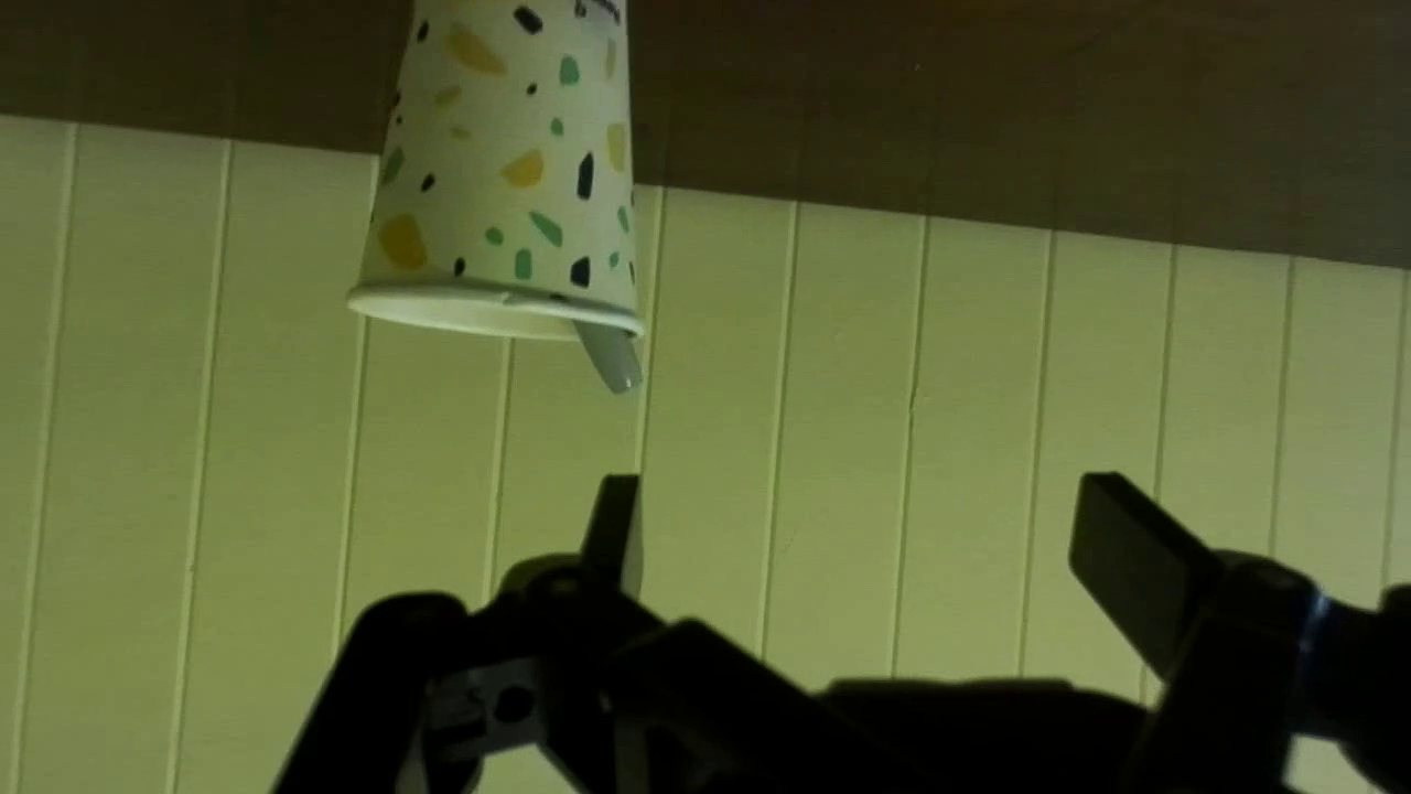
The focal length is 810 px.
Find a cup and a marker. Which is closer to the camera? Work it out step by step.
Cup: pixel (506, 167), depth ≈ 21.0 cm
Marker: pixel (609, 356), depth ≈ 25.6 cm
Compare the depths: 21.0 < 25.6
Answer: cup
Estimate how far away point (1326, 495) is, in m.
0.52
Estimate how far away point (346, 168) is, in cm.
46.1
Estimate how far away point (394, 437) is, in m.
0.47
